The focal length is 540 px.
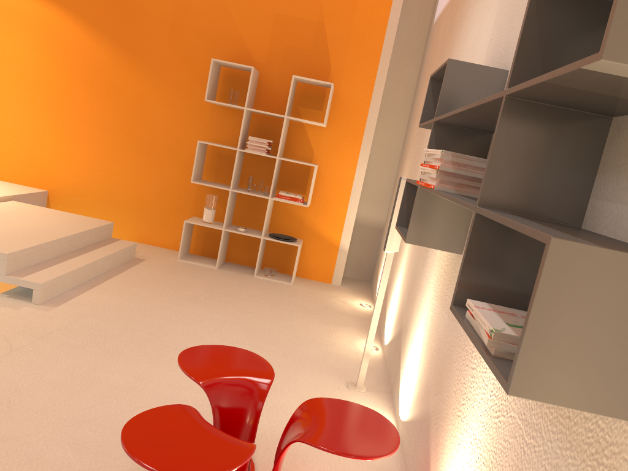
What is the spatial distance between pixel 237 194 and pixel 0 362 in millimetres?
3254

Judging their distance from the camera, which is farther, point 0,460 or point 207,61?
point 207,61

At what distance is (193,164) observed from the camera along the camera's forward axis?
18.8ft

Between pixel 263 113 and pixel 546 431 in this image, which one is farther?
pixel 263 113

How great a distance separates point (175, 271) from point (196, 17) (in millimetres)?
2583

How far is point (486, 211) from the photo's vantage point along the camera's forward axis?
3.97 feet

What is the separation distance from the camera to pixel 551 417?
124 centimetres

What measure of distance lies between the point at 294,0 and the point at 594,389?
5.27 metres

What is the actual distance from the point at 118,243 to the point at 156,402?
2692 mm

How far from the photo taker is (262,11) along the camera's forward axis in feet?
17.9

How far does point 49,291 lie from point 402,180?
2485 millimetres

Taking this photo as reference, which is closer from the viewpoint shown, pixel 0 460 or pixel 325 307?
pixel 0 460

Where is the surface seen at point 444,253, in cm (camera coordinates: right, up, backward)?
(65, -9, -272)

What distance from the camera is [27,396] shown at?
2510mm

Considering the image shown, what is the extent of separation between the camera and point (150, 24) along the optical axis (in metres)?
5.53

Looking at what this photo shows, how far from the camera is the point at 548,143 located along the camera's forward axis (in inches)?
50.0

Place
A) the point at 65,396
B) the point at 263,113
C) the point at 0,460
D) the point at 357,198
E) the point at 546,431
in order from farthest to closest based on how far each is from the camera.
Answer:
the point at 357,198 > the point at 263,113 > the point at 65,396 > the point at 0,460 > the point at 546,431

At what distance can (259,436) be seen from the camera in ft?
8.47

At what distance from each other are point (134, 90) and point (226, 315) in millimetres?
2844

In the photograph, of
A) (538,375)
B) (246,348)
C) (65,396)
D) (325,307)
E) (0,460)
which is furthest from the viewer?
(325,307)

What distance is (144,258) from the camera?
17.4ft

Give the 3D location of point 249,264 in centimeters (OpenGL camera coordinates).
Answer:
(-69, -31, -584)

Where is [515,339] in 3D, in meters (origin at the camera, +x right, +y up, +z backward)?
(0.37, -0.19, -1.00)
